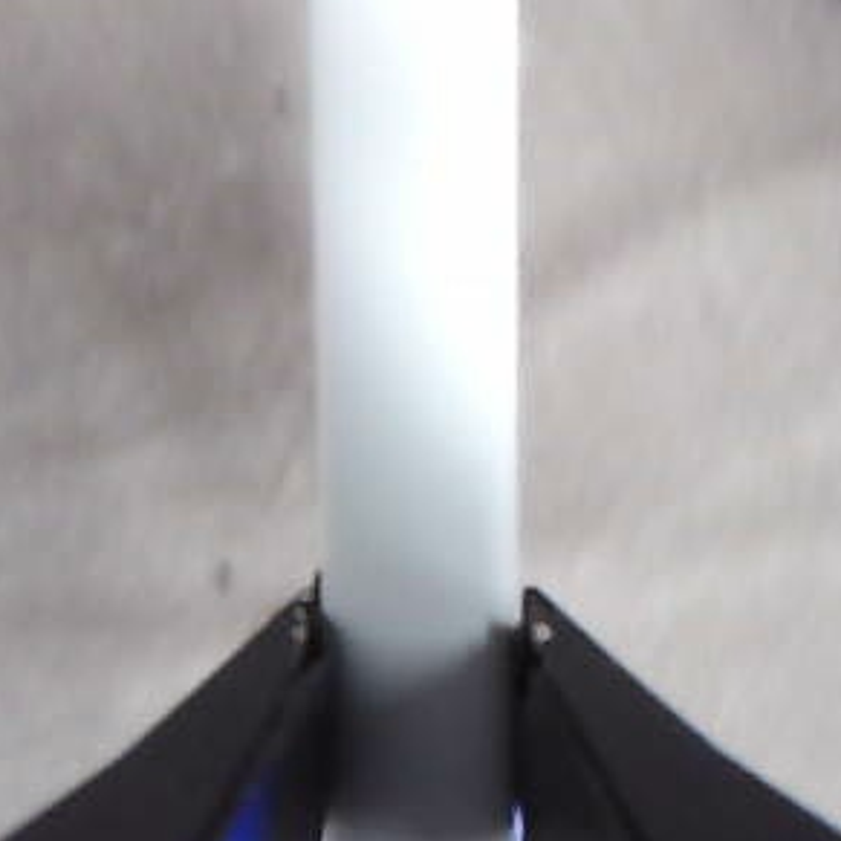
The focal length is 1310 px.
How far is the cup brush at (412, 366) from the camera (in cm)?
11.6
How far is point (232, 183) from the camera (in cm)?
32.5
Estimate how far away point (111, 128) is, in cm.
32.6
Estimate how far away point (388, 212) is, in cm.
11.1
